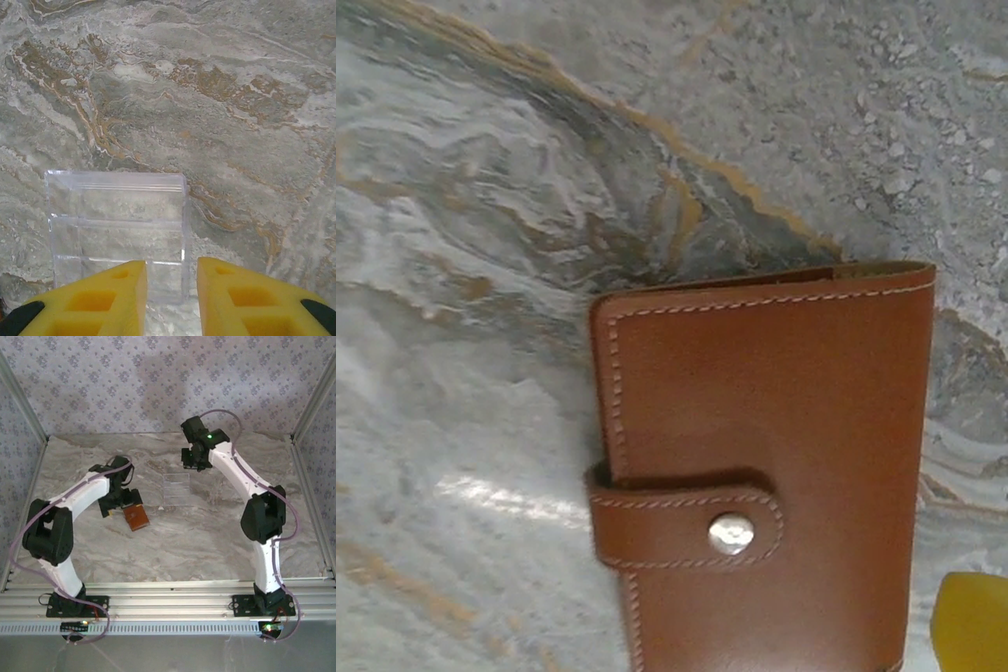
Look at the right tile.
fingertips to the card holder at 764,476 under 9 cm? yes
